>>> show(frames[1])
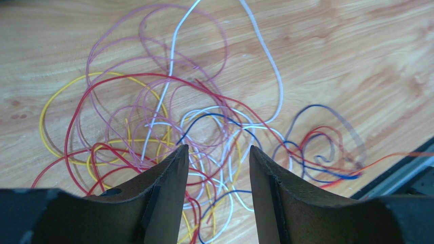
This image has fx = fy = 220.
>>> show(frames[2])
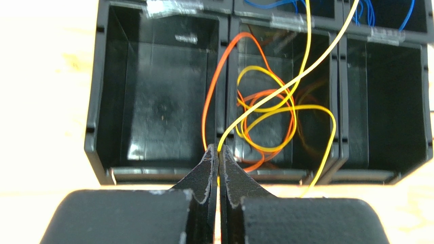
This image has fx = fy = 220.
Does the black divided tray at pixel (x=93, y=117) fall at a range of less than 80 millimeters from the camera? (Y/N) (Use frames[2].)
N

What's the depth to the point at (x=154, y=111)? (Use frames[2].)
269 millimeters

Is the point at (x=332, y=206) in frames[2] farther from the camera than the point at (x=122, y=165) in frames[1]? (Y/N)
N

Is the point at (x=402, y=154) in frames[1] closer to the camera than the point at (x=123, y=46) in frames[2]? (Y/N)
N

